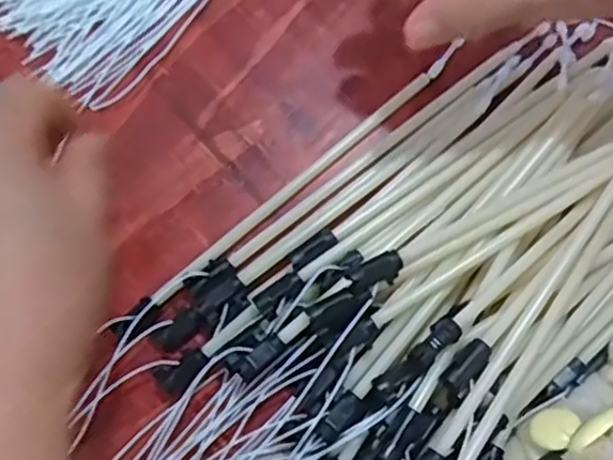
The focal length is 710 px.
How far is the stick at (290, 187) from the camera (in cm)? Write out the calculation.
Edge pixels: (115, 334), (464, 42)
Physical size ≈ 22.2 cm
Size in pixels = sqrt((464 - 115)^2 + (334 - 42)^2) = 455 px
Depth = focal length * physical size / size in pixels = 710 * 22.2 / 455 = 34.6 cm
